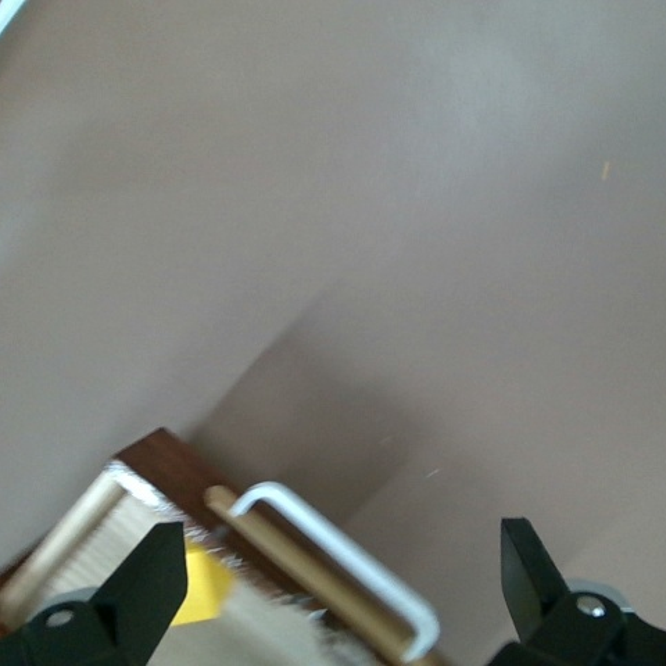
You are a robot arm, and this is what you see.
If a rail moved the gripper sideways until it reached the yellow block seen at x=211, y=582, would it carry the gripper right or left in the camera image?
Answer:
left
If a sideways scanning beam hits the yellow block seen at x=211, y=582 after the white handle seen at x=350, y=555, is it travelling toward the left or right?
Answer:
left
